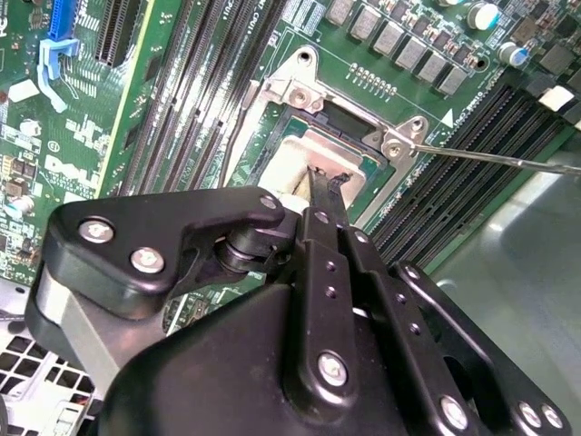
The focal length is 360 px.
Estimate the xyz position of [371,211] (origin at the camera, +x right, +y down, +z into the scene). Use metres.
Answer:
(0.041, -0.002, 0.178)

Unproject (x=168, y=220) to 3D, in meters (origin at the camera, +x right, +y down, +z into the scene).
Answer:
(-0.028, 0.001, 0.083)

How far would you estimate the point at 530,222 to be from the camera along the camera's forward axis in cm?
16.6

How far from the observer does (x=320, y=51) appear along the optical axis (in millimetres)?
139

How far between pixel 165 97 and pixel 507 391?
0.492 ft

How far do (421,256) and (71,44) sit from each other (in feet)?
0.611

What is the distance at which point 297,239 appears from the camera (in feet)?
0.359

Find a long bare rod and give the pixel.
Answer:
(499,159)

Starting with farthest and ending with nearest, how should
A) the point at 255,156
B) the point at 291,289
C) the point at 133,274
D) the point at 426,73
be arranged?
the point at 255,156 > the point at 426,73 > the point at 291,289 > the point at 133,274

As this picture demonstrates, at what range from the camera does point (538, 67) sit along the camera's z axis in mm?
137

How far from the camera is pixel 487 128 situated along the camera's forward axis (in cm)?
15.4

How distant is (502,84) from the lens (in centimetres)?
14.2

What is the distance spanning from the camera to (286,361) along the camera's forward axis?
6.6cm

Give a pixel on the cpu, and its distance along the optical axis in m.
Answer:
(295,154), 0.155 m

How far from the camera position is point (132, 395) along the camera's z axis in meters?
0.050

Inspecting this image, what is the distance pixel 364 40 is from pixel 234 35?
0.049m

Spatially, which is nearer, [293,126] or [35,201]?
[293,126]

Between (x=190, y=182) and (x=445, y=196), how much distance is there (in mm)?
122

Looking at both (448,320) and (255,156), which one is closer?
(448,320)
